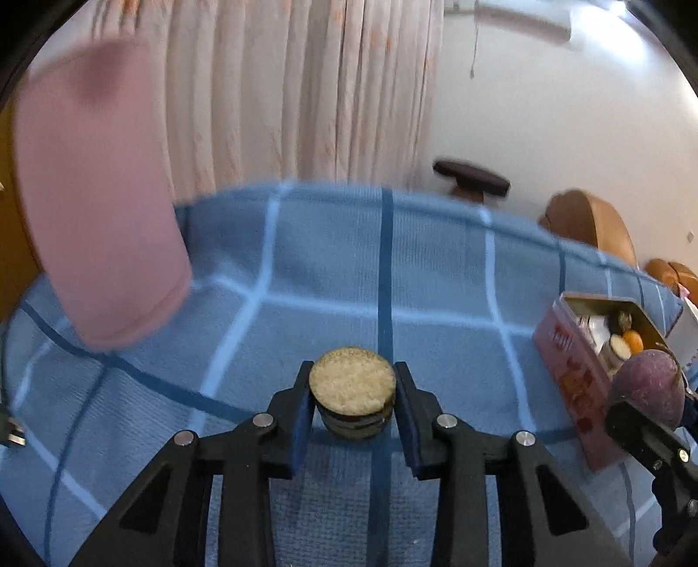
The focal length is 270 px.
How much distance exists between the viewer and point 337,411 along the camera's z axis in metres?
0.090

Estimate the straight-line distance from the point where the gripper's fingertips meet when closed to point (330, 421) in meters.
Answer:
0.035

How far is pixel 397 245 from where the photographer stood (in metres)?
0.236

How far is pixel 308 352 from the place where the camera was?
177 millimetres

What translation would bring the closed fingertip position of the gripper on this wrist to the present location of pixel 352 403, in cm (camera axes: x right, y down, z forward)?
(0.1, 0.3, -3.8)

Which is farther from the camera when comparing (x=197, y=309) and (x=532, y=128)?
(x=532, y=128)

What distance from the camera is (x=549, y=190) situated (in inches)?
67.87

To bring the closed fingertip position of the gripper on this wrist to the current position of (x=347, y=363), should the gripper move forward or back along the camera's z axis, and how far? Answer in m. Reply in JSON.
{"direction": "back", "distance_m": 0.025}

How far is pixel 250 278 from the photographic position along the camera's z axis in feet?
0.744

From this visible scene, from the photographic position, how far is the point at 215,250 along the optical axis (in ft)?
0.781

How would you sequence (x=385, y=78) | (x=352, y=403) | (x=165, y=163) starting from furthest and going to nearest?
(x=385, y=78) → (x=165, y=163) → (x=352, y=403)

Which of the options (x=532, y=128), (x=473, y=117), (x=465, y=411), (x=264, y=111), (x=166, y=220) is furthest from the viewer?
(x=473, y=117)

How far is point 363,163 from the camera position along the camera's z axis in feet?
4.879

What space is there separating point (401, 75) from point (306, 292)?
1.953 metres

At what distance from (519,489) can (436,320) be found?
0.552 ft

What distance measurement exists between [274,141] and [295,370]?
1028 millimetres

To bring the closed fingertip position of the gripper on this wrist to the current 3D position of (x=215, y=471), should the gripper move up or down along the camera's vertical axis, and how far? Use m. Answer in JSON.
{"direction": "down", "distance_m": 0.018}

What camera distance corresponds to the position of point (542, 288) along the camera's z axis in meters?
0.236

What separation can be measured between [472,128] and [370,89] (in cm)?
119.3

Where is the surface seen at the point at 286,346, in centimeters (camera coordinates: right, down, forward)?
(-4.5, 3.2, 17.9)

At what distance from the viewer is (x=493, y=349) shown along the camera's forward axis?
192 millimetres

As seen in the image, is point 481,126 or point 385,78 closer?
point 385,78

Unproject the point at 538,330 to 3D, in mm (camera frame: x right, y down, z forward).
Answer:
(163, 26, 192)

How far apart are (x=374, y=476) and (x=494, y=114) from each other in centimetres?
256.0

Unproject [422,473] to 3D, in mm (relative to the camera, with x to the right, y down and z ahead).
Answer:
(20, 49, 63)

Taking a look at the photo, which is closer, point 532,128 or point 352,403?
point 352,403

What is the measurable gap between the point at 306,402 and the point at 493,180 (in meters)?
2.006
